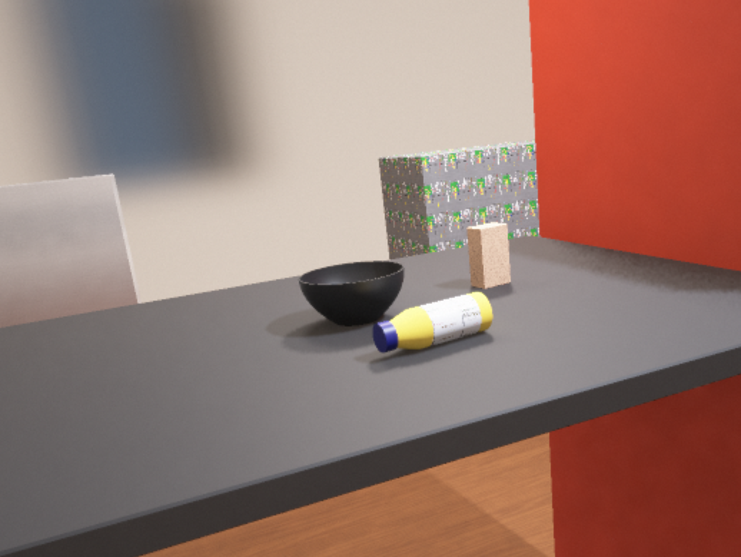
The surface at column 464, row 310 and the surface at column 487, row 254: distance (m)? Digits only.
0.23
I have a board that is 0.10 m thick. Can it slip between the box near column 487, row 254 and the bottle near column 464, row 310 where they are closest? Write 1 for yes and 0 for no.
1
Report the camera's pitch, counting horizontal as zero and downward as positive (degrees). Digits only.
12
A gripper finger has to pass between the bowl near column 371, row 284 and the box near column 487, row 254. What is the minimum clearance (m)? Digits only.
0.13
